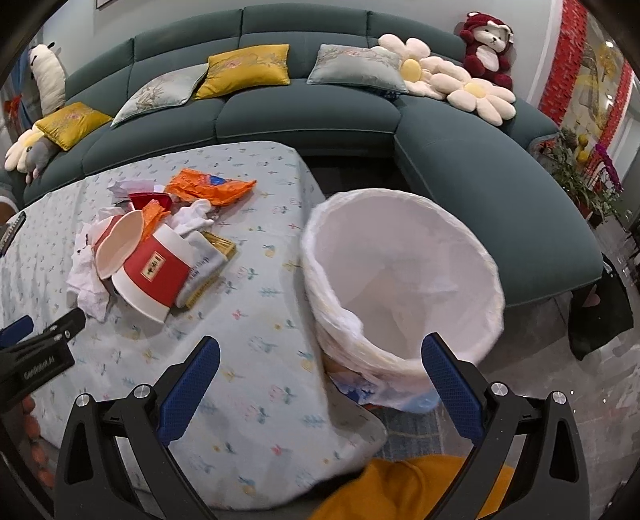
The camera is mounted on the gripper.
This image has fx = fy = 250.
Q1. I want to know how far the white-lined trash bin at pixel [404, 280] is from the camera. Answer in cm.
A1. 44 centimeters.

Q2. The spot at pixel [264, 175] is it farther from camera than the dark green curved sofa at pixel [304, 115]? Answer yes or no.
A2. No.

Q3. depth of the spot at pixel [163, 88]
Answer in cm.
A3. 74 centimeters.

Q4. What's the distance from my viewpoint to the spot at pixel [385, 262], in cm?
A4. 43 centimeters.

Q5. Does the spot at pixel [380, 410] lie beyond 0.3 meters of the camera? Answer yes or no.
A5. Yes.

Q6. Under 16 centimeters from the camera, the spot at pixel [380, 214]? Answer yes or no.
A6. No.

